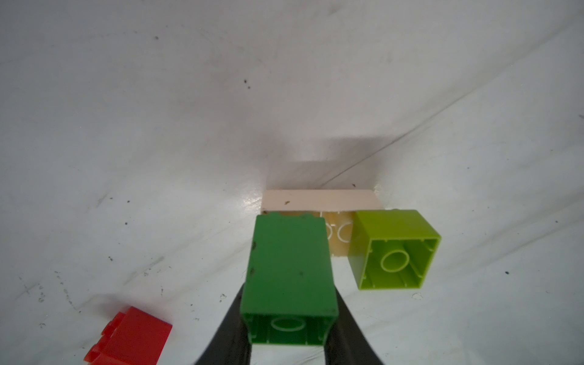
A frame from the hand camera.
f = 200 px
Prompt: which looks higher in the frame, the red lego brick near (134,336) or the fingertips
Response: the fingertips

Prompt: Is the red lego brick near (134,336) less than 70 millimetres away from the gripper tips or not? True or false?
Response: false

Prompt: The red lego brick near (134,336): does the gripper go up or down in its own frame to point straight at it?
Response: down

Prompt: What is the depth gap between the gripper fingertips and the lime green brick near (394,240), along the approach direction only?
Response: 7 millimetres

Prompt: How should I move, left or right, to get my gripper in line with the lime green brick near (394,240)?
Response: right

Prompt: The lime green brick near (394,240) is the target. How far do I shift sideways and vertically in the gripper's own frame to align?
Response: 46 millimetres right / 25 millimetres up

